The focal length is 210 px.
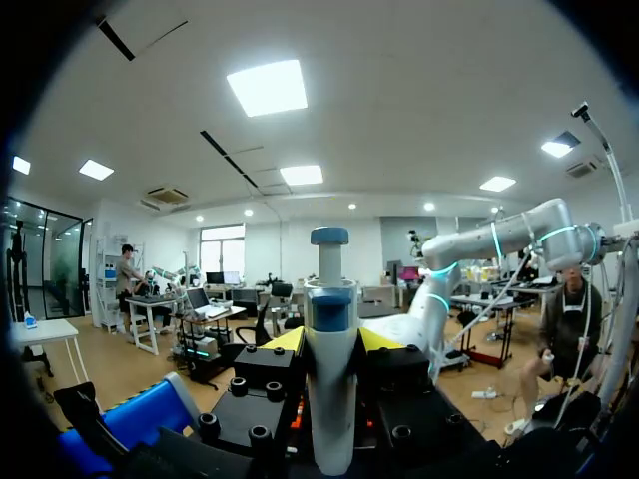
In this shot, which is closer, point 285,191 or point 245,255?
point 285,191

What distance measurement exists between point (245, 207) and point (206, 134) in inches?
101.54

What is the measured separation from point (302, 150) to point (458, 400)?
3.181 meters

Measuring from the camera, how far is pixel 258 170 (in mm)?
2846

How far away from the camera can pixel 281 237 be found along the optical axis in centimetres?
537.7

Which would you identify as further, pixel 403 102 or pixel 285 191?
pixel 285 191

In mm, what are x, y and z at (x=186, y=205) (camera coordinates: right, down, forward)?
(-3100, -968, 3744)

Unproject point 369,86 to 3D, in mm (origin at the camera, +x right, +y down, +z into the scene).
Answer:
(345, -1415, 1406)

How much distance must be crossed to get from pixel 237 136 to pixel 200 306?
1.893m

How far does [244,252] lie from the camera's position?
5339mm

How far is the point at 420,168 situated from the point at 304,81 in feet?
7.572

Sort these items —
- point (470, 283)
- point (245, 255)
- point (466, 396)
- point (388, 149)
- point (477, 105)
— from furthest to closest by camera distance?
point (245, 255), point (470, 283), point (388, 149), point (477, 105), point (466, 396)

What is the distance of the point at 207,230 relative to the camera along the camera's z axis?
217.87 inches

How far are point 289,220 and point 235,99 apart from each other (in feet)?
13.392

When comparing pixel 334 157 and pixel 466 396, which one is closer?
pixel 466 396

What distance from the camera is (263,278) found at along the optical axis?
5232 mm

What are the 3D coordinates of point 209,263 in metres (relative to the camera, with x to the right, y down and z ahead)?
(-3.472, 0.406, 5.398)

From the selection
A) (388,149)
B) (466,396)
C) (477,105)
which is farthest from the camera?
(388,149)

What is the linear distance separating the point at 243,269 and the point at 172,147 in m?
3.999

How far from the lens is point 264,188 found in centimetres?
354.6

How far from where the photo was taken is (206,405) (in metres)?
1.202

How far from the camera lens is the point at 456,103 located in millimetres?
1427

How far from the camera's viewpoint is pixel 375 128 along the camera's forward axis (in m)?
2.045
